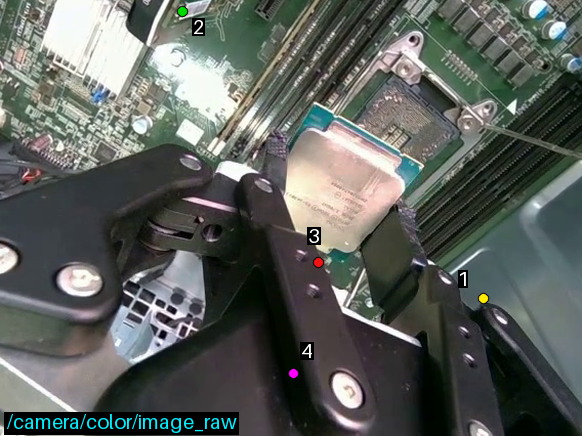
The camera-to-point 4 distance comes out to 0.064 m.
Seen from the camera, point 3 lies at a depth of 0.087 m.
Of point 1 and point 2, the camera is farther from point 1.
